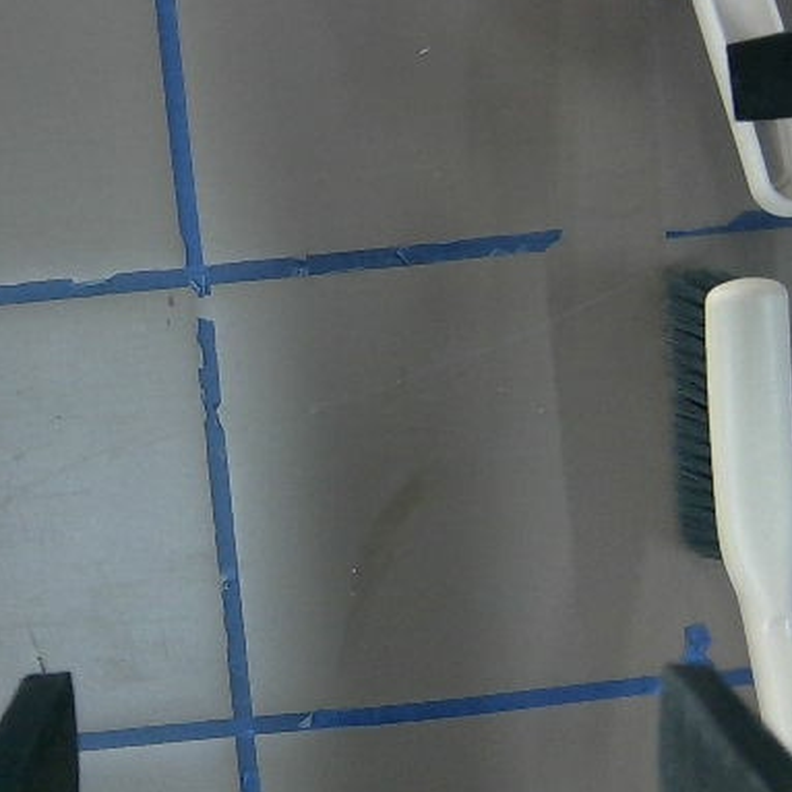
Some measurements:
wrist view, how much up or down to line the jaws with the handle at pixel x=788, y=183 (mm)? Around 101 millimeters up, I think.
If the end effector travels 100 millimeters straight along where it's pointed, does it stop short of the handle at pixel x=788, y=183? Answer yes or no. yes
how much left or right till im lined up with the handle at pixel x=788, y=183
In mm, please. About 210 millimeters to the right.
